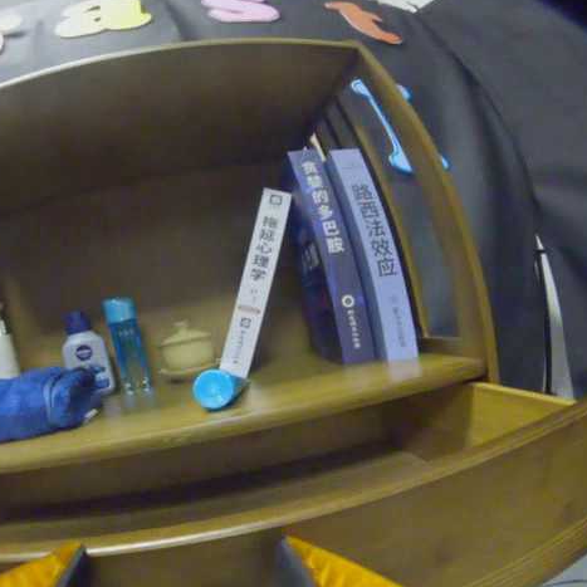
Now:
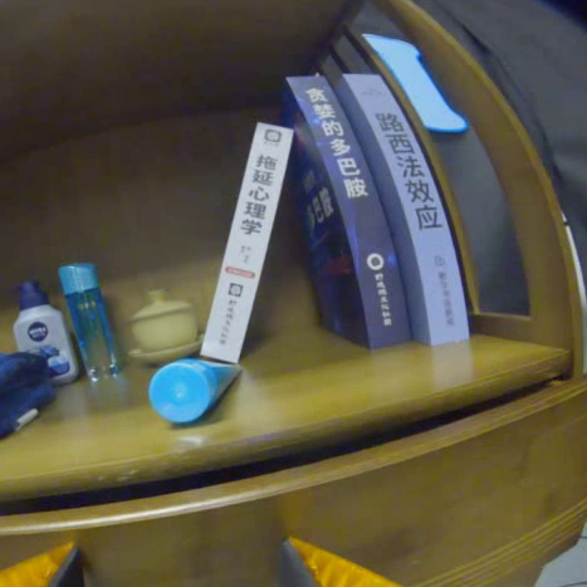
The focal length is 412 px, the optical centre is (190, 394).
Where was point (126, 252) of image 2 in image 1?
[153, 286]
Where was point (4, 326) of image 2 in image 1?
[51, 347]
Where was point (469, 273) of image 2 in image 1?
[419, 307]
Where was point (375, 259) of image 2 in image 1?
[348, 299]
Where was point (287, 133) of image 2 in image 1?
[286, 197]
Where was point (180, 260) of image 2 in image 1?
[199, 296]
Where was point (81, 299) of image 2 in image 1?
[121, 328]
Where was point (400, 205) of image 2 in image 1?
[366, 258]
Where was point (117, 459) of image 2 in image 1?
[175, 430]
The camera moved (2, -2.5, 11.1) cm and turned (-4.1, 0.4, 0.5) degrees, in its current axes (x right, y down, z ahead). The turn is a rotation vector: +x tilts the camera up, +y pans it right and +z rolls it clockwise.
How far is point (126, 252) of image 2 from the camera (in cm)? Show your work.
Match in image 1: (153, 286)
Lens distortion: too large to triangulate
Estimated depth ≈ 48.3 cm
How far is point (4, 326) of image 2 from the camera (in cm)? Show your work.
Match in image 1: (51, 347)
Lens distortion: too large to triangulate
Estimated depth ≈ 50.3 cm
